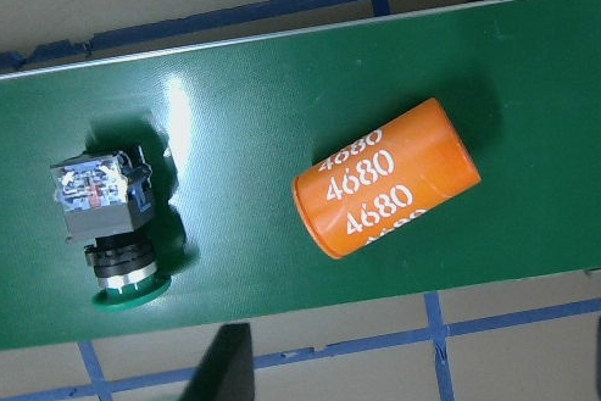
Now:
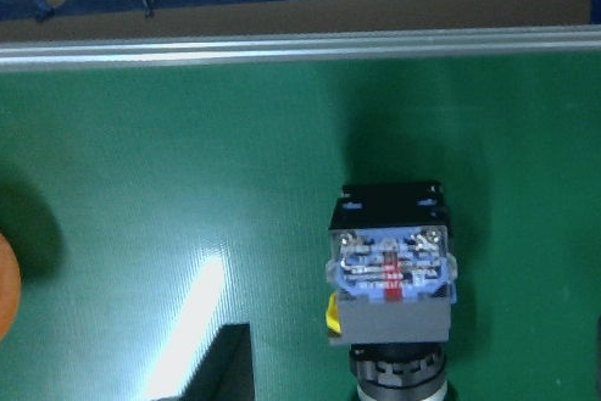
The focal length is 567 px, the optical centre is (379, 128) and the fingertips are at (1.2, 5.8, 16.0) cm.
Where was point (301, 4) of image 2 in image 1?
[187, 36]
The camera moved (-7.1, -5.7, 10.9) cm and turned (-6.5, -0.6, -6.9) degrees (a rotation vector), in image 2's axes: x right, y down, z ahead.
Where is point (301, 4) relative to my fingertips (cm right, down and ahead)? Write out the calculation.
Same point in image 1: (187, 36)
Lens distortion: small
With the camera's turn undone = (187, 36) rotated by (6.5, 0.6, 6.9) degrees = (205, -54)
Disparity in x = 205 - 301 = -96 px
Pixels from centre = 205 - 379 = -174 px
Depth = (focal length * move right - pixels from centre * move ahead) / disparity = (567 * (-7.1) - (-174) * 10.9) / (-96) = (-4025.7 - (-1896.6)) / (-96) = -2129.1 / (-96) = 22.2 cm
Right of the camera = (x - centre x) * depth / focal length = (301 - 379) * 22.2 / 567 = -3.1 cm
Down from the camera = (y - centre y) * depth / focal length = (4 - 128) * 22.2 / 567 = -4.9 cm
Offset = (right, down, depth) - fingertips = (-3.1, -4.9, 22.2) - (1.2, 5.8, 16.0) = (-4.3, -10.7, 6.2) cm
Is that point where the fingertips would close? no
